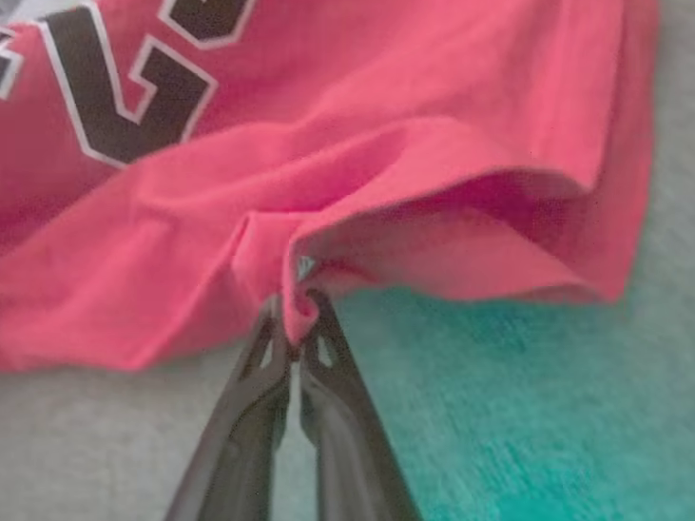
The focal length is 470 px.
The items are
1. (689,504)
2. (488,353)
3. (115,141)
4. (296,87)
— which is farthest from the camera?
(296,87)

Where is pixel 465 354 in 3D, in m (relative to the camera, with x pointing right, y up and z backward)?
(0.027, -0.022, -0.113)

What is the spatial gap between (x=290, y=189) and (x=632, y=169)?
0.086m

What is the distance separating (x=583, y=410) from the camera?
10.1 centimetres

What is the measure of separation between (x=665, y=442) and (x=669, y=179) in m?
0.066

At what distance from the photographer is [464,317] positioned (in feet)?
0.388

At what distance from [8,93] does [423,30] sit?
5.18 inches

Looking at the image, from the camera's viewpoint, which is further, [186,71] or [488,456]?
[186,71]

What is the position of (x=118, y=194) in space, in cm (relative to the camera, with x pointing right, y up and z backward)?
(-6.9, 2.0, -13.6)

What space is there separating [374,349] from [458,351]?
0.066ft

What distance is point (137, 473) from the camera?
4.55 inches

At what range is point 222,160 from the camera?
133 mm

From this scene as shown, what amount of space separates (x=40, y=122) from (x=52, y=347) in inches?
2.68

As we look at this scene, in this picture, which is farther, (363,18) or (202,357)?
(363,18)

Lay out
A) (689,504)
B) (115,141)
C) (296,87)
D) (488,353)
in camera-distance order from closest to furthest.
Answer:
(689,504)
(488,353)
(115,141)
(296,87)

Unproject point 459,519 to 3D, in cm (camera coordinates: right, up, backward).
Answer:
(2.2, -5.2, -9.4)

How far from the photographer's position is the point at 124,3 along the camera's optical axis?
13.9 centimetres

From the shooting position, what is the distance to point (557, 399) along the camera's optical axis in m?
0.103

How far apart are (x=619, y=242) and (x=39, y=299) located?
15.5 cm

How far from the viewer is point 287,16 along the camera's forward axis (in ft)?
0.551

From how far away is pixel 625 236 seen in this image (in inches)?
4.65

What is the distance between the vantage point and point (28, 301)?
127 mm
